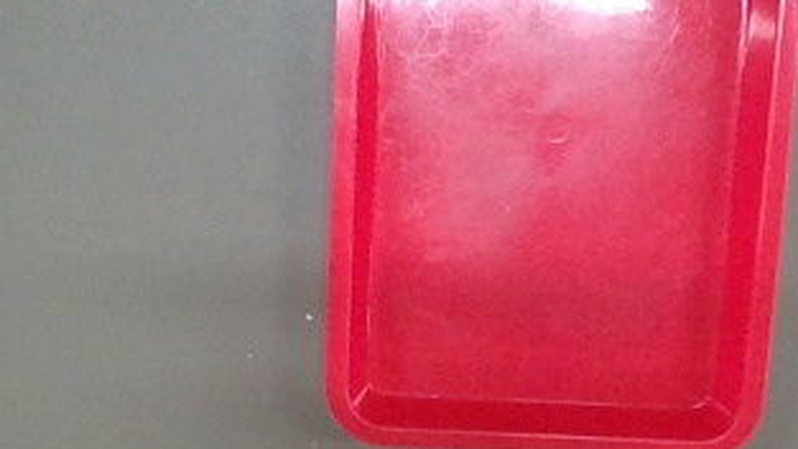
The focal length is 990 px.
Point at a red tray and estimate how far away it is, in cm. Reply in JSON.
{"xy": [569, 57], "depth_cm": 59.0}
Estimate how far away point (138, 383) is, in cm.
63.2
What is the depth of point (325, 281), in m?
0.618
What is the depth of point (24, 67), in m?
0.602
